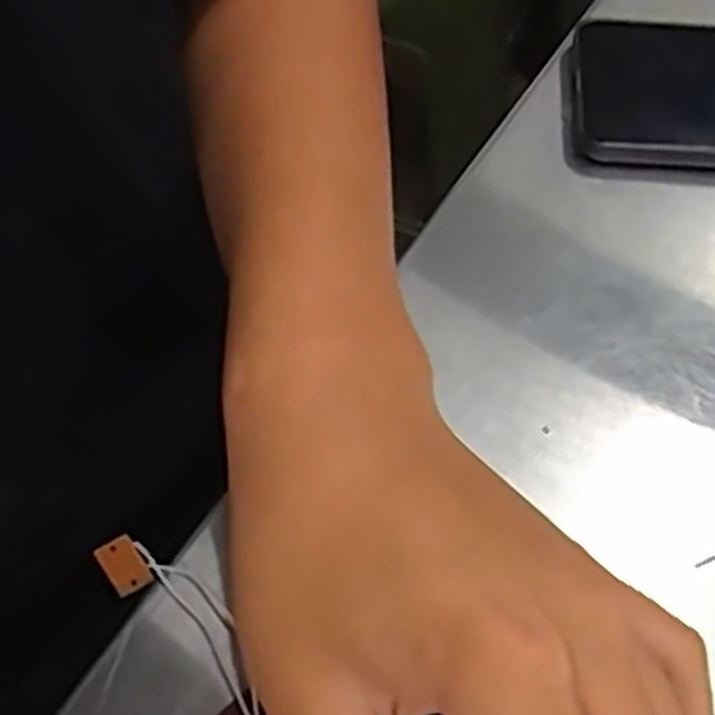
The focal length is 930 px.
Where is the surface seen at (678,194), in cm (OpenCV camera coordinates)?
(13.5, -6.8, 37.4)

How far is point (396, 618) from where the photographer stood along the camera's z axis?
0.20 meters

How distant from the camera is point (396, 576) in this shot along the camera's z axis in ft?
0.66

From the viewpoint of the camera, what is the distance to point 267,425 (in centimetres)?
23.1

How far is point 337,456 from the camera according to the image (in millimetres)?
223

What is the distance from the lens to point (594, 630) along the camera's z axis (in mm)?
198

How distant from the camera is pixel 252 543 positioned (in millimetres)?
227

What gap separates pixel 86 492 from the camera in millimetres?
356

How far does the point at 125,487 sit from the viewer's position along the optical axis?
1.180ft

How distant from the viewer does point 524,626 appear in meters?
0.19
